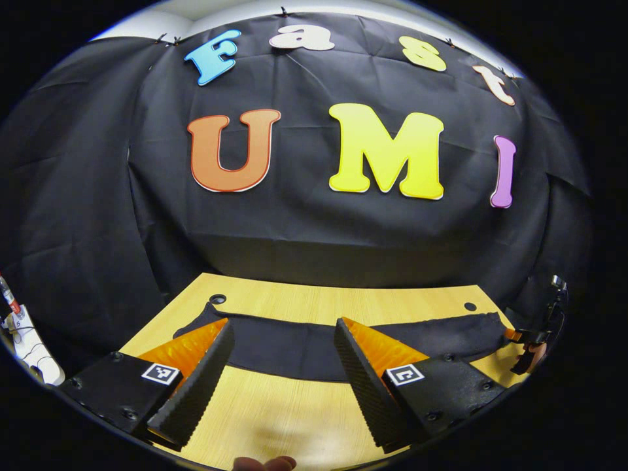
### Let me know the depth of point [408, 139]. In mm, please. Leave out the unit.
526

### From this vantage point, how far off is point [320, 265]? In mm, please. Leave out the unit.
691

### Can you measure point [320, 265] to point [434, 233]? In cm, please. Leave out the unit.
40

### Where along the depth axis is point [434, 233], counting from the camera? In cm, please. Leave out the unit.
60

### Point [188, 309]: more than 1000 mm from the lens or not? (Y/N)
N.

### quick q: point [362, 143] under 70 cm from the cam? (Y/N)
Y.

